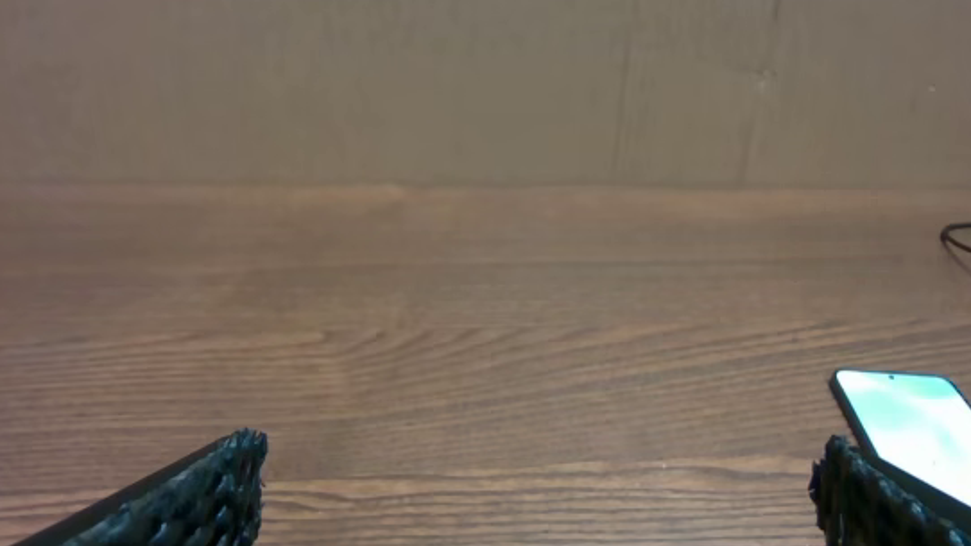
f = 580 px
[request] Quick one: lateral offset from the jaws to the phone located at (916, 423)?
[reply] Right by 211 millimeters
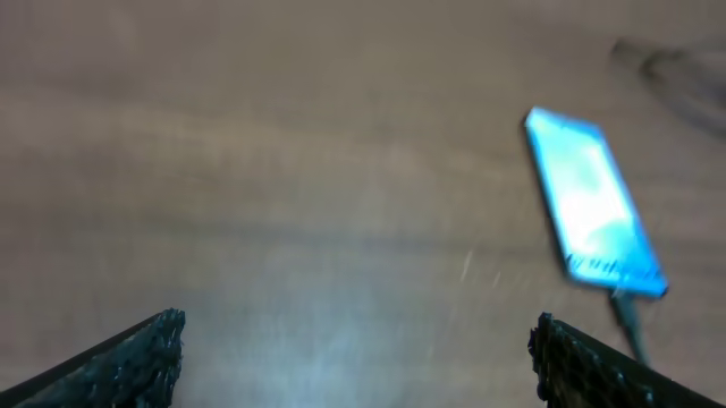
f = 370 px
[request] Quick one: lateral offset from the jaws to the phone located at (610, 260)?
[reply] Right by 163 millimeters
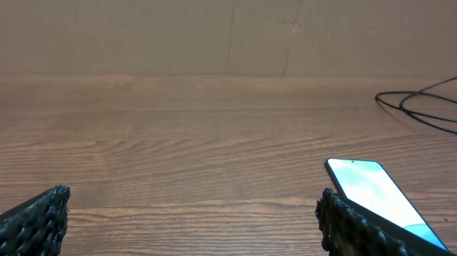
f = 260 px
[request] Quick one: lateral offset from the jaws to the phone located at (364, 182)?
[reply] Right by 211 millimeters
